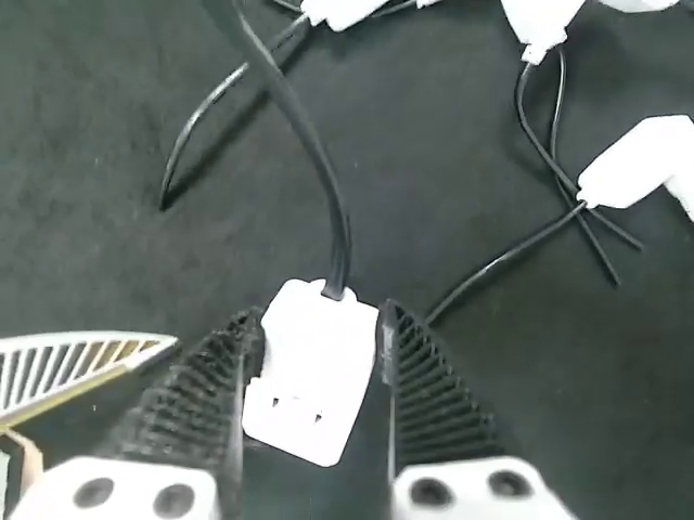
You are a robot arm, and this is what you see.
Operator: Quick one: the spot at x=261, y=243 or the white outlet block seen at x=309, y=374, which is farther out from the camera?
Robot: spot at x=261, y=243
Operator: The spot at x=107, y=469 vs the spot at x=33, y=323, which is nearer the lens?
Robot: spot at x=107, y=469
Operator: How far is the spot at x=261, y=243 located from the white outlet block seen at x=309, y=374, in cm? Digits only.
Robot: 13.6
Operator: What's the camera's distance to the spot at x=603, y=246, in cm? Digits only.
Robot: 25.9
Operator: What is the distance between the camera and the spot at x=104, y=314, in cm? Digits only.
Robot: 26.0
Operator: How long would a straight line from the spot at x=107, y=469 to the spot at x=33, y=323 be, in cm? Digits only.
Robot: 22.2
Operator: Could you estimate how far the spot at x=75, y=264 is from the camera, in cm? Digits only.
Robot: 25.7
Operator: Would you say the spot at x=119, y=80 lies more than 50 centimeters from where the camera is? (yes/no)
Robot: No.
